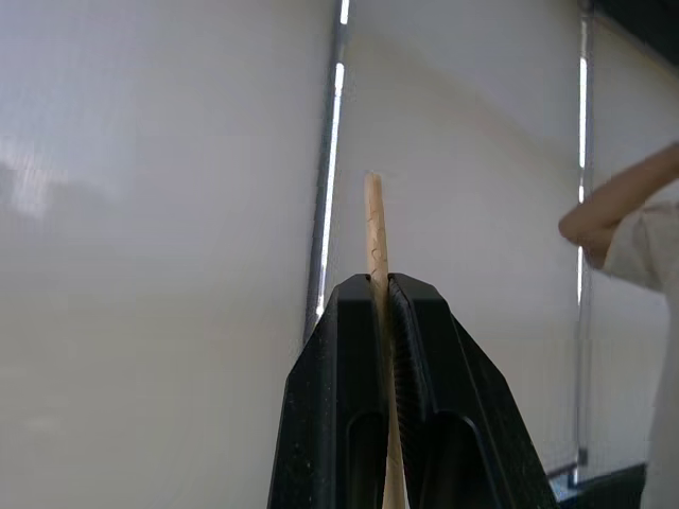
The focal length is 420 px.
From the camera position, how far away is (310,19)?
829 millimetres

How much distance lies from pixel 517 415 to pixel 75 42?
2.372ft

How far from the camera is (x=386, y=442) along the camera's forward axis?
61 mm

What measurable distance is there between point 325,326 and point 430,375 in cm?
2.0

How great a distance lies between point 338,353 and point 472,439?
0.90 inches

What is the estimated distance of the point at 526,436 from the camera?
6.1cm

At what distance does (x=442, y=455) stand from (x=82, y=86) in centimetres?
69.4

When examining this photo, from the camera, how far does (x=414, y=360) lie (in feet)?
0.225

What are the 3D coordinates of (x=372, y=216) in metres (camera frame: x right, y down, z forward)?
(0.009, -0.010, 0.109)

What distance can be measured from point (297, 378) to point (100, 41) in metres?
0.706

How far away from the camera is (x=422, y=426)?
62 millimetres

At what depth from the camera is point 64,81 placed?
1.874 ft

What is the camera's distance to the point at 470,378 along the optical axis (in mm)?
65

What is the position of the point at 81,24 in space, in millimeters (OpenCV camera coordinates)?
(-361, -322, 585)

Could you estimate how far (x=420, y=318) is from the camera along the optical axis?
74 mm

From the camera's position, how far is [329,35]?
84.7cm

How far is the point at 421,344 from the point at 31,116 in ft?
2.197

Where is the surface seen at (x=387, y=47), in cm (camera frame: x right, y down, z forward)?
(10.5, -44.7, 90.3)
